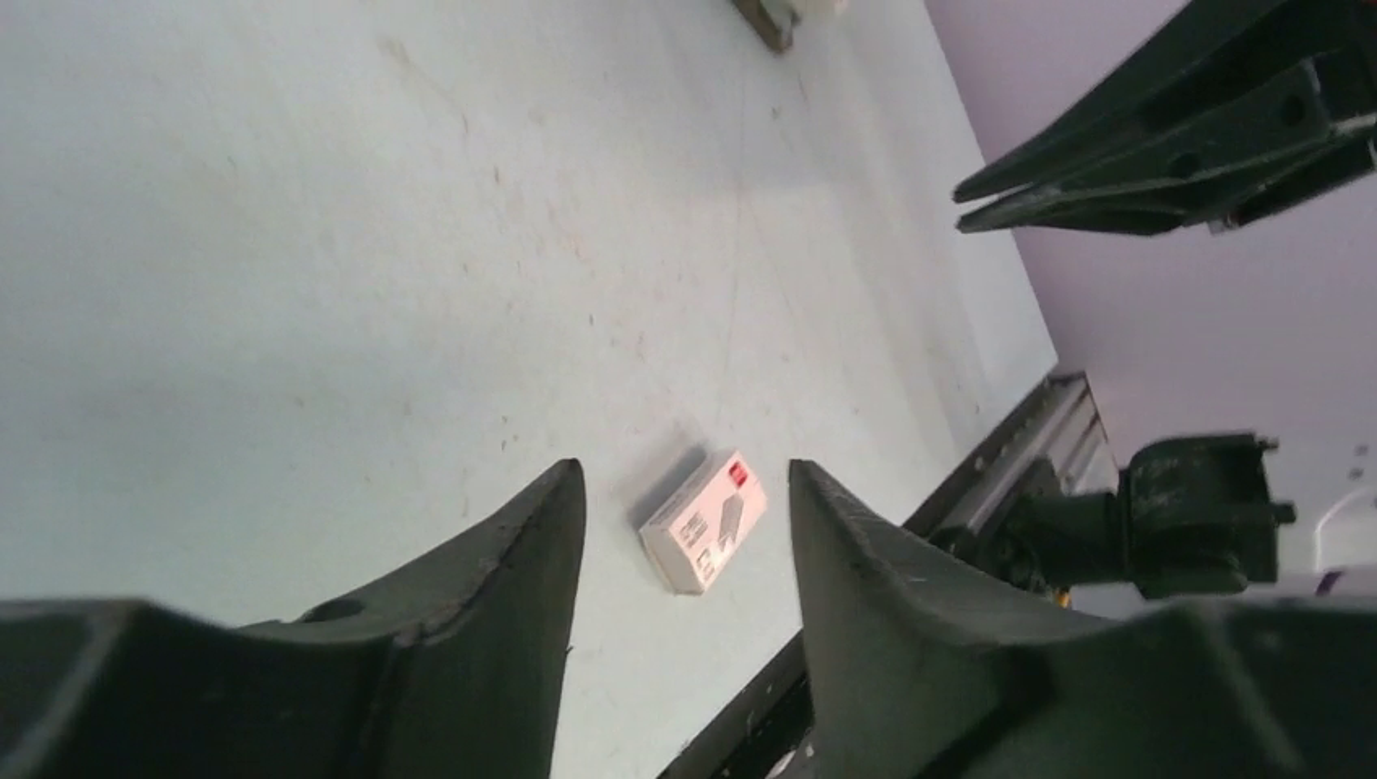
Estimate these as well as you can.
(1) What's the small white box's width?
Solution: 3.3 centimetres.
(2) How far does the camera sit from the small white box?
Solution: 25.8 centimetres.
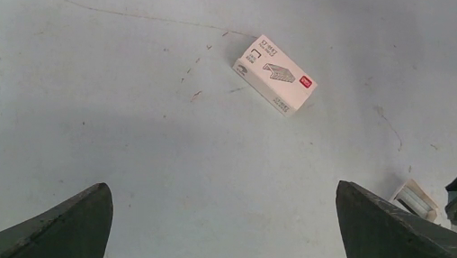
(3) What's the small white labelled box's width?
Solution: 3.3 centimetres.
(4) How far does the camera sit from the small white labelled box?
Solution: 26.8 centimetres.
